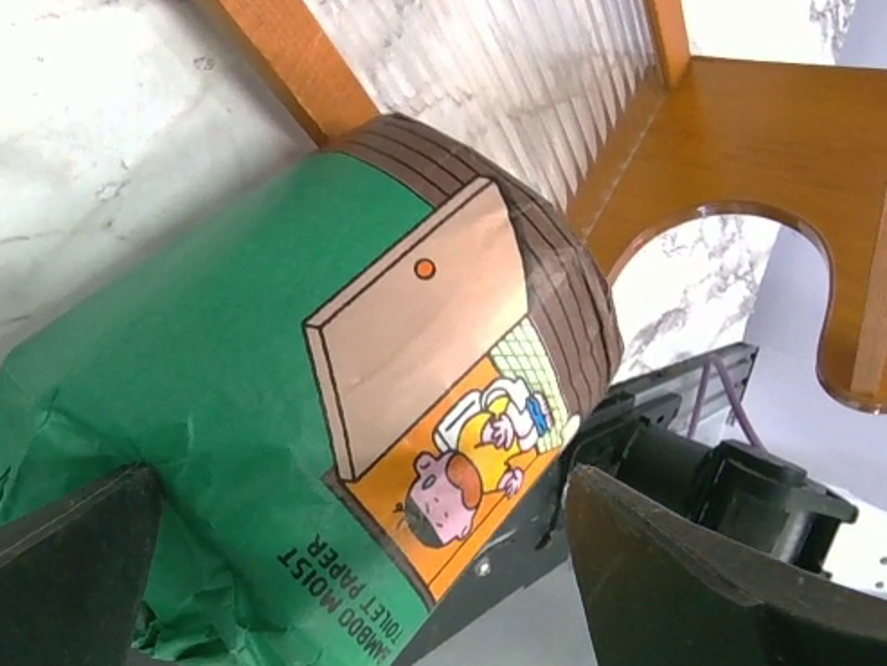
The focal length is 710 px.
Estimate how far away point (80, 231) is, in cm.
18.1
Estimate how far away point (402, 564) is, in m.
0.152
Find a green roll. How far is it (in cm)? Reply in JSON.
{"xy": [349, 369], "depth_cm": 14.4}
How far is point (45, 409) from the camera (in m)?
0.139
